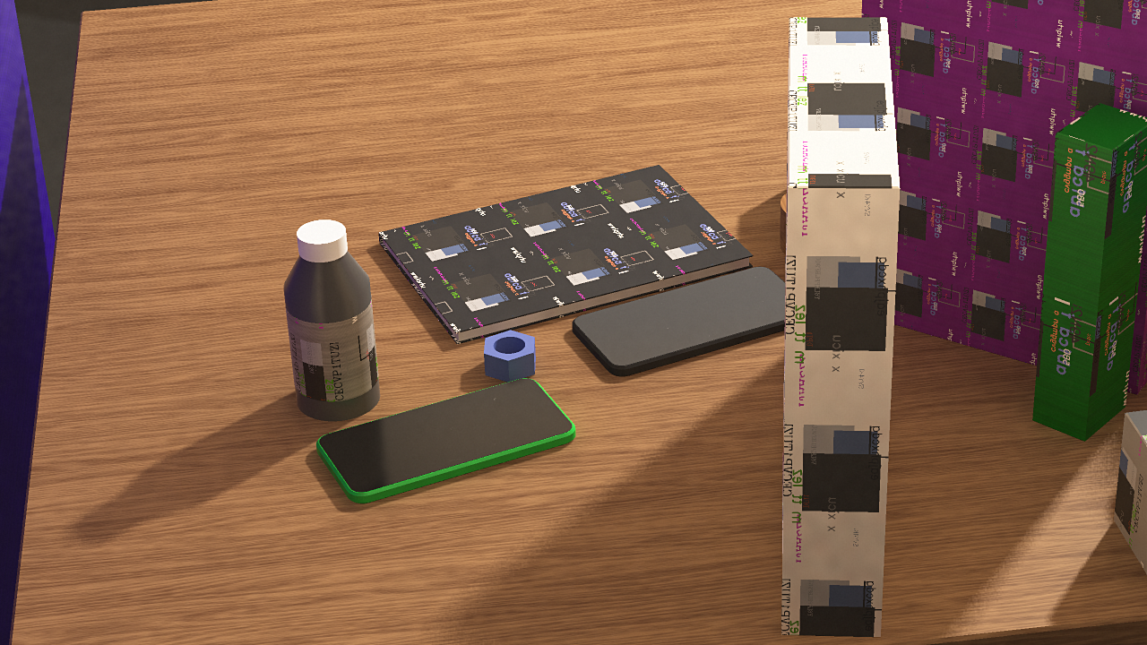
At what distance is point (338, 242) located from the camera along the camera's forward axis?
1450 mm

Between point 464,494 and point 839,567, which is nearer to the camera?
point 839,567

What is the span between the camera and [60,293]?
164.5 centimetres

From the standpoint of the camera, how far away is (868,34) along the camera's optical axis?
1.301m

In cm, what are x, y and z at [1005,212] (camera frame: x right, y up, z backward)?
(26.9, 6.8, -148.2)

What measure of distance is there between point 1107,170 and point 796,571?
295 mm

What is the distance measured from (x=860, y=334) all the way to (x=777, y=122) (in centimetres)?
64.7

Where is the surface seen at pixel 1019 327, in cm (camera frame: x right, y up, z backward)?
(28.3, -0.3, -151.7)

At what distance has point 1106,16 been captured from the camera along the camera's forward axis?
138.1cm

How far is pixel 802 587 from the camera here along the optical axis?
1.286 meters

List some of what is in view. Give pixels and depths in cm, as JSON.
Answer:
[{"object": "bottle", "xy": [331, 327], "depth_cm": 146.2}, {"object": "phone", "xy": [685, 322], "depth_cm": 156.9}]

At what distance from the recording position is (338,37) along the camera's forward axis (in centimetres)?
198.5

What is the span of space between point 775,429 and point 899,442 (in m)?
0.076

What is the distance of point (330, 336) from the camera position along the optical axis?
146.6 centimetres

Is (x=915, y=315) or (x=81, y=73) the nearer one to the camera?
(x=915, y=315)

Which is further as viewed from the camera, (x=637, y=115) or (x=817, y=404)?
(x=637, y=115)

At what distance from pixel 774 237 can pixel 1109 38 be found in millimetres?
352

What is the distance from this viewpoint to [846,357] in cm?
120.7
